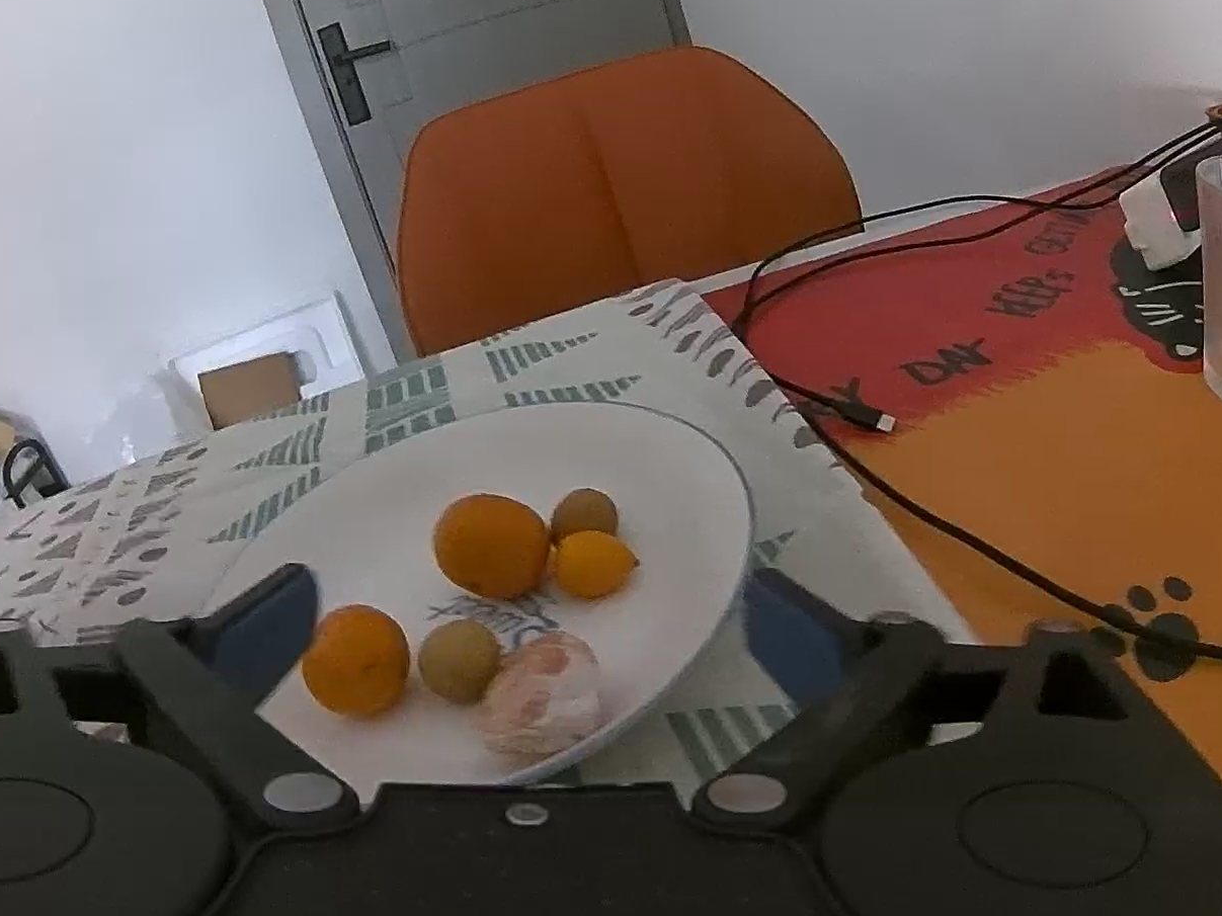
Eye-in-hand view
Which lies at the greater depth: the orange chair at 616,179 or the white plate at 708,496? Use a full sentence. Between the white plate at 708,496 and the orange chair at 616,179, the one that lies farther from the camera is the orange chair.
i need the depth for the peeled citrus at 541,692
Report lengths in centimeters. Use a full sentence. The z-distance from the camera to the peeled citrus at 541,692 is 18.3 centimeters.
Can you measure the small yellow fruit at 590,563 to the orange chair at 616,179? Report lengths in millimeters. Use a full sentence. As the crow flies, the small yellow fruit at 590,563 to the orange chair at 616,179 is 601 millimeters.
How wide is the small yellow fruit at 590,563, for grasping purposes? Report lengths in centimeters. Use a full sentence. Side to side, the width of the small yellow fruit at 590,563 is about 2.8 centimeters.
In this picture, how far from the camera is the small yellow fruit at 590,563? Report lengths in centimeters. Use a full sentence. Measured from the camera, the small yellow fruit at 590,563 is 25.8 centimeters away.
